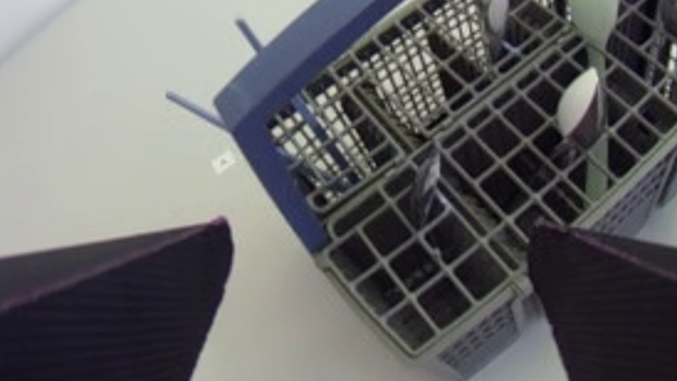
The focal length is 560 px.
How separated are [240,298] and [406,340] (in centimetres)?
18.9

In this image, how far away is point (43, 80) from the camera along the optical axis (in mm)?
571

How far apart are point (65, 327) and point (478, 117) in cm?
20.3

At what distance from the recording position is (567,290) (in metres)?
0.096

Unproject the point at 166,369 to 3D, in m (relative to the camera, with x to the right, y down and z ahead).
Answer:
(-0.028, 0.030, 0.087)

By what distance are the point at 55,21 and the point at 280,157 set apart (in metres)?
0.593

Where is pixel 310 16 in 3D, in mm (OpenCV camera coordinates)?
(-9, -52, 161)

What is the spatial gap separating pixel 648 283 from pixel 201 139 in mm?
413

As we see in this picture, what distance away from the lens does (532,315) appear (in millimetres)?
303

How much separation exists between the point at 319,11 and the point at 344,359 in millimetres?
232

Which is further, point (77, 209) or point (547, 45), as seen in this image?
point (77, 209)

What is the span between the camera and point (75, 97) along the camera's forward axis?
534mm

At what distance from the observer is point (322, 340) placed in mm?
341

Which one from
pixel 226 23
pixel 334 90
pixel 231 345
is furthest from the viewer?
pixel 226 23

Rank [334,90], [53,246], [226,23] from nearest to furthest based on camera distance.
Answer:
[334,90] → [53,246] → [226,23]

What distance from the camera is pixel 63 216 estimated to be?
1.522ft

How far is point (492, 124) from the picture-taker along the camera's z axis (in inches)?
9.13

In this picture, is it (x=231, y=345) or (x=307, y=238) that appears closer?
(x=307, y=238)

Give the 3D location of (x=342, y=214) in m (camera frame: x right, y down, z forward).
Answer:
(0.001, 0.010, 0.237)

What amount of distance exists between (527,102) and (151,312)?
192 mm

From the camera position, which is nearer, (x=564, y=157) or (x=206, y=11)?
(x=564, y=157)

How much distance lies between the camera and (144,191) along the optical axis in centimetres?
44.3

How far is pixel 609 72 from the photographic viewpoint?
22.3cm
